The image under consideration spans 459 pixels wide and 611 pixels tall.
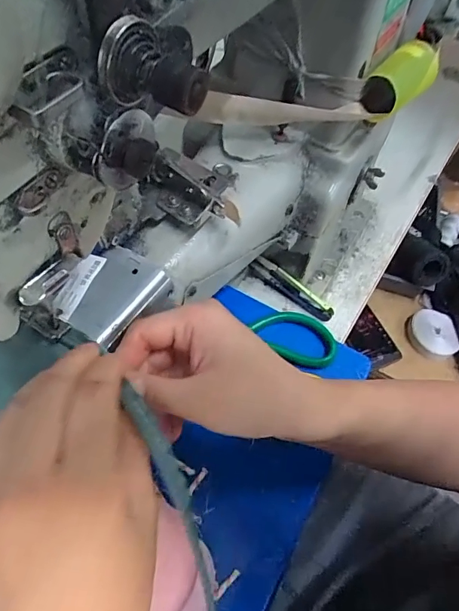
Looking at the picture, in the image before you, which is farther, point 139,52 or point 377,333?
point 377,333

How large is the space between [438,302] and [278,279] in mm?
449

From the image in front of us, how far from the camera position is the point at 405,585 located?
433 millimetres

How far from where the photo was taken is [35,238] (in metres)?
0.165

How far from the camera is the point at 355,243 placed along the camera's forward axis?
1.772ft

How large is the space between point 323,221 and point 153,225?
17.2cm

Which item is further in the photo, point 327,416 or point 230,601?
point 230,601

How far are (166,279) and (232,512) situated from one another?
0.721ft

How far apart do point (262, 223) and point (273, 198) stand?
0.077 feet

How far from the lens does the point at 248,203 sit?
34.9 centimetres

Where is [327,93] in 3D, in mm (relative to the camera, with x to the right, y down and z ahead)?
(79, -170, 340)

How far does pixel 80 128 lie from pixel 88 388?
0.103 m

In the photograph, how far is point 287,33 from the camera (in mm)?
332

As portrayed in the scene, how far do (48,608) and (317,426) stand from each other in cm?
16.2

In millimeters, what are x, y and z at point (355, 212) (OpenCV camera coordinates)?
(166, -124, 561)

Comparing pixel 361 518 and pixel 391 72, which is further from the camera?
pixel 361 518

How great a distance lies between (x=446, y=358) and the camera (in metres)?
0.751

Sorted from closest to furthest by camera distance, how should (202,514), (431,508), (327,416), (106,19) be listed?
(106,19) → (327,416) → (202,514) → (431,508)

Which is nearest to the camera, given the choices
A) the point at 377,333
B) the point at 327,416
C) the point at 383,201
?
the point at 327,416

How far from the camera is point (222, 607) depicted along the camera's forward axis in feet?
1.105

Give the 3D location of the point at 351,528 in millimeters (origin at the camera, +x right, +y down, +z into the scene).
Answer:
(133, 243, 460)

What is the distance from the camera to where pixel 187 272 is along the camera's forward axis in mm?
313

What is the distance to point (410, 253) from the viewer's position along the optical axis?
2.513 feet
